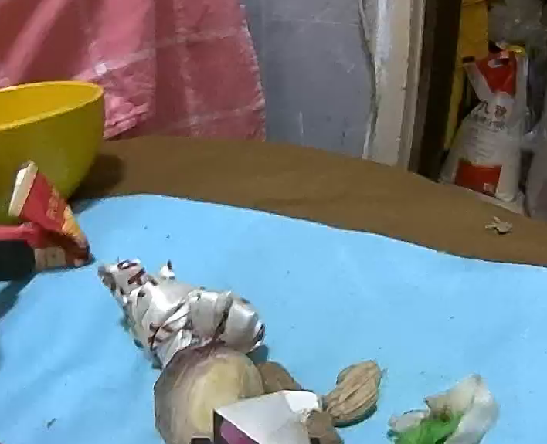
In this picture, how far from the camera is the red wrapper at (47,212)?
~191mm
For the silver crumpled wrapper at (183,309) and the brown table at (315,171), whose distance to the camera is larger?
the brown table
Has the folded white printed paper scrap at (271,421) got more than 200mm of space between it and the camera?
no
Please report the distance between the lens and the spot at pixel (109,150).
~335mm
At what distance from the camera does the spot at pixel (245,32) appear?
~564mm
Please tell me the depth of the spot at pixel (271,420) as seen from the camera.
~103mm
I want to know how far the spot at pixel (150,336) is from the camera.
~149mm
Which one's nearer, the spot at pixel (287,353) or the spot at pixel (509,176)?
the spot at pixel (287,353)
